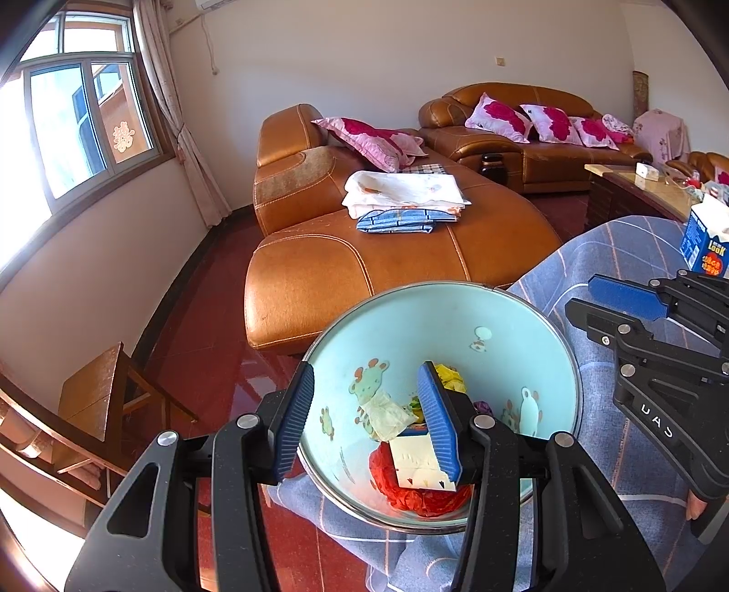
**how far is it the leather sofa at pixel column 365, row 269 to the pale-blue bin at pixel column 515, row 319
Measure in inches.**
20.8

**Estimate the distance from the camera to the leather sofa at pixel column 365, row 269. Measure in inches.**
28.9

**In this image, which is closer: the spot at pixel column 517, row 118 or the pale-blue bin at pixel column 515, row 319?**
pale-blue bin at pixel column 515, row 319

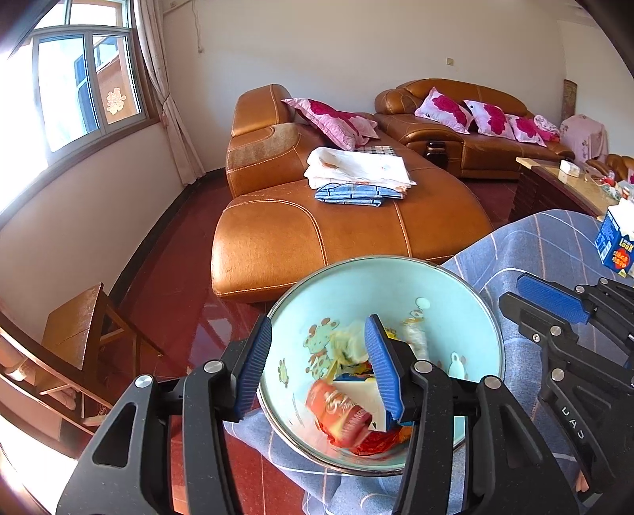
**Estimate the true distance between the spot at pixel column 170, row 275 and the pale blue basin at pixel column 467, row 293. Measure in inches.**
59.1

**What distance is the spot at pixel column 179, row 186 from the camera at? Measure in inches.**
79.5

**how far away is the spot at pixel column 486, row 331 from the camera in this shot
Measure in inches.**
7.1

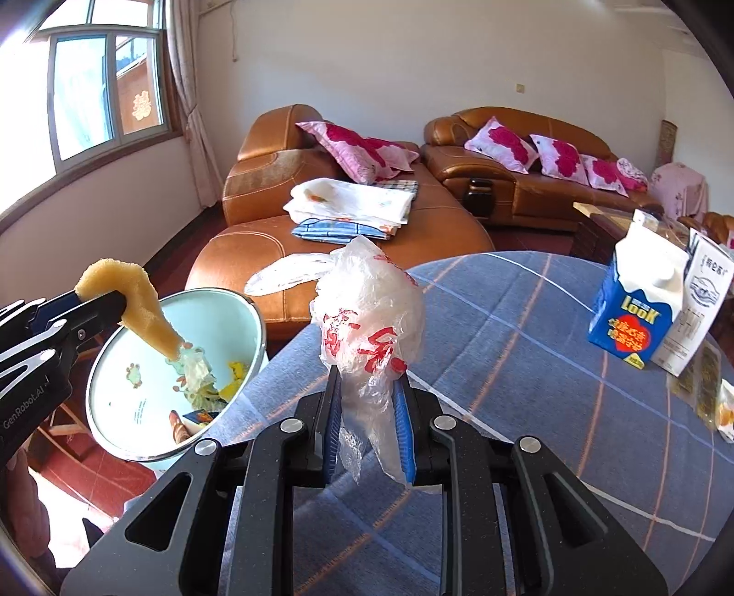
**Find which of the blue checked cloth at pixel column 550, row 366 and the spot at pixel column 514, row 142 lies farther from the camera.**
spot at pixel column 514, row 142

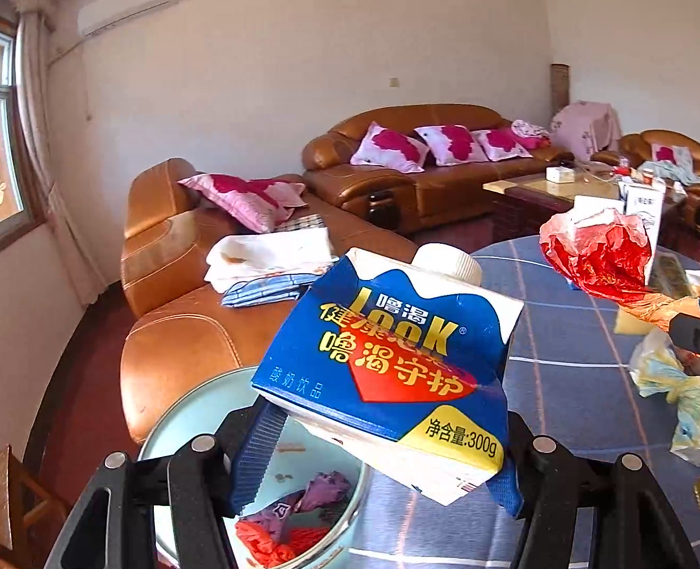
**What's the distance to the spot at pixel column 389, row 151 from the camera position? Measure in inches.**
80.7

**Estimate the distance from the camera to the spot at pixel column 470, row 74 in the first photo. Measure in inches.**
71.3

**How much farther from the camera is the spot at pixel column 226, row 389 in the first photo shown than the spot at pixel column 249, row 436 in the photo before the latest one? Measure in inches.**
33.3

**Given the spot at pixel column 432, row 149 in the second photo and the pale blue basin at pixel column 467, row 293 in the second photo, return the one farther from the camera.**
spot at pixel column 432, row 149 in the second photo

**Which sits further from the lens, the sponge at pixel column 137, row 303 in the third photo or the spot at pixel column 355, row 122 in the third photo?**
spot at pixel column 355, row 122 in the third photo

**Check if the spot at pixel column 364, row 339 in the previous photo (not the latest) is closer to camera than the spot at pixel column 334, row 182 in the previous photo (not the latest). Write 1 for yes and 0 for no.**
1

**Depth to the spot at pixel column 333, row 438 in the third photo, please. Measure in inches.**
3.1

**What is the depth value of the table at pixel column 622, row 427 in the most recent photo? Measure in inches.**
6.5

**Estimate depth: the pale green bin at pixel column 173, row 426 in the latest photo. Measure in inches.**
10.7

